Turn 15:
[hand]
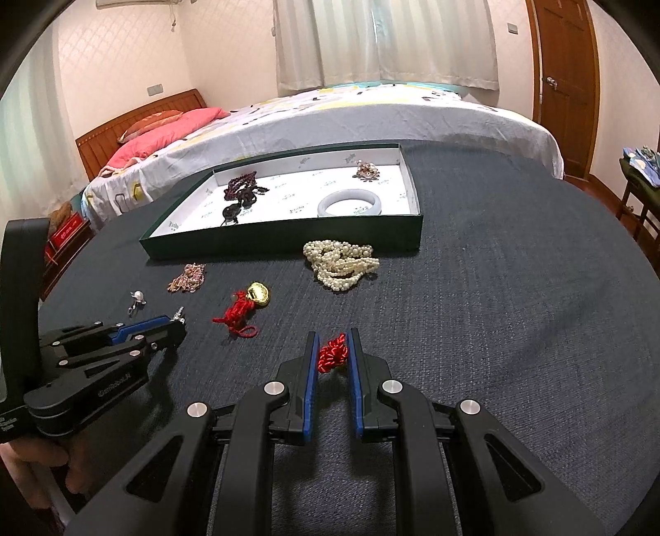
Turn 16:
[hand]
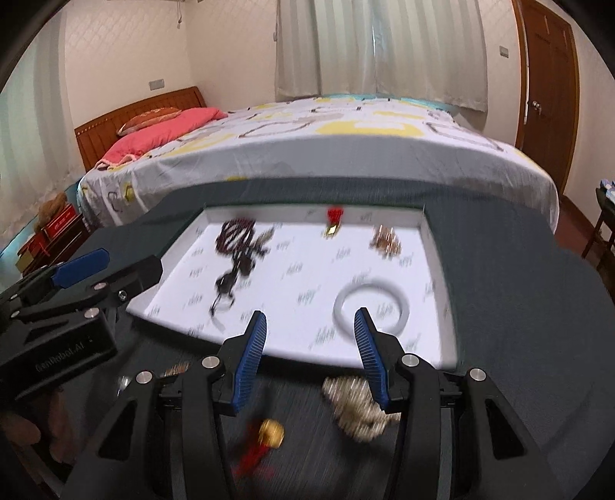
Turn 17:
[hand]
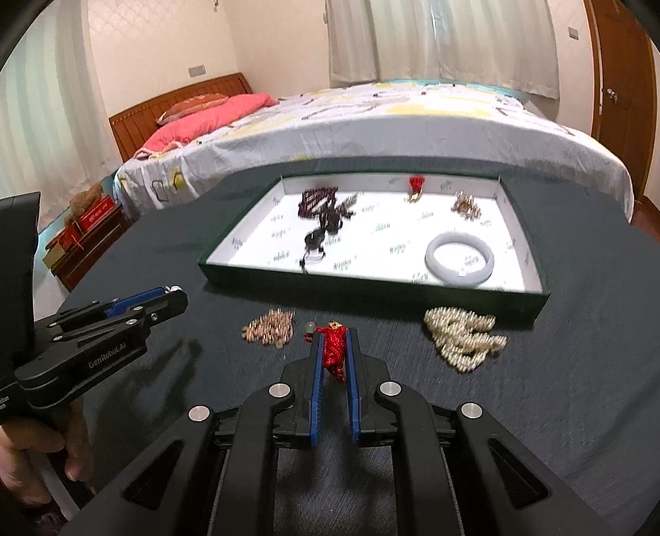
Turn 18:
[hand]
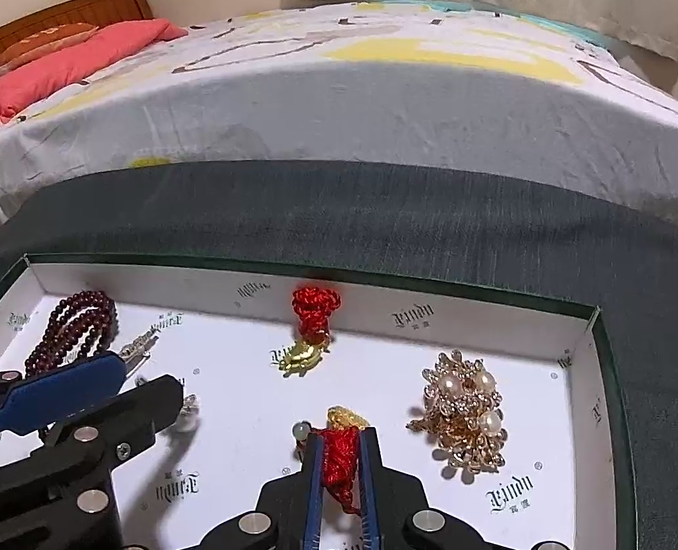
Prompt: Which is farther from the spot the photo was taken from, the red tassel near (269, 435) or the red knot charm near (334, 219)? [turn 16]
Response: the red knot charm

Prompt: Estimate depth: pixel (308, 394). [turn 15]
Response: 3in

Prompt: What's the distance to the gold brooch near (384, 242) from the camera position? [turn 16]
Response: 10in

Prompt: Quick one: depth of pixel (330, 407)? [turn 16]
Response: 6in

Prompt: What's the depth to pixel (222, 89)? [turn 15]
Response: 63in

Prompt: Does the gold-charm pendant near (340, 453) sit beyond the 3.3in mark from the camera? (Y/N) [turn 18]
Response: Y

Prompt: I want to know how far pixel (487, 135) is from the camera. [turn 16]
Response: 51in

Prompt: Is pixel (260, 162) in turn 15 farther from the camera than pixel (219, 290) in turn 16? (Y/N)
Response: Y

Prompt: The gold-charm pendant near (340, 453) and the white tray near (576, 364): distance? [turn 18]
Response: 4in

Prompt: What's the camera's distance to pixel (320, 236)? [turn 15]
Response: 8in

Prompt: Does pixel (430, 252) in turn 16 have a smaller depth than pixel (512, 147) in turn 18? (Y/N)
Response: Y

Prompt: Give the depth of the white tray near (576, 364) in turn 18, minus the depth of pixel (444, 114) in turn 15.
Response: -11in

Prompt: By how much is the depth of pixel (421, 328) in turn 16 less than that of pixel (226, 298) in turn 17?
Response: 3in

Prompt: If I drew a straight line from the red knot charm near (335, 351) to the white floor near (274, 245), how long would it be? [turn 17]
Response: 8in

